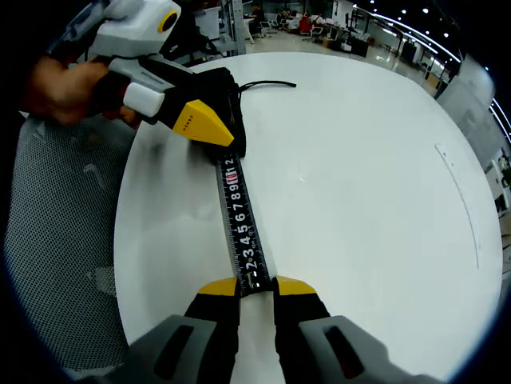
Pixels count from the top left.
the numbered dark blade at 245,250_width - 0.023 m
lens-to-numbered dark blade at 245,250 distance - 0.120 m
